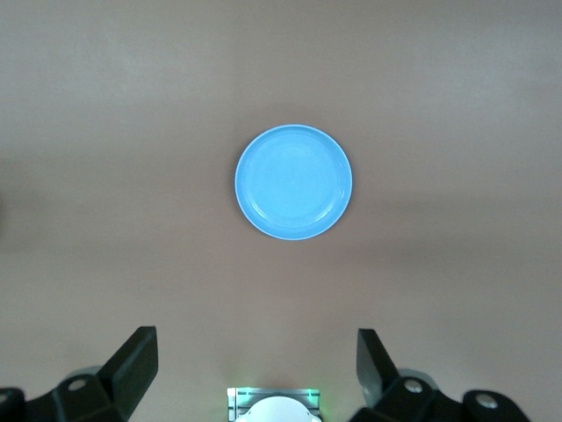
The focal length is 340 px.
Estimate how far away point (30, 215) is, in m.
0.611
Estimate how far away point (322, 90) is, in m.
0.555
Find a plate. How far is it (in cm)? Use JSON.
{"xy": [293, 182], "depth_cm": 58.9}
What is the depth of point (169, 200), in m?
0.603
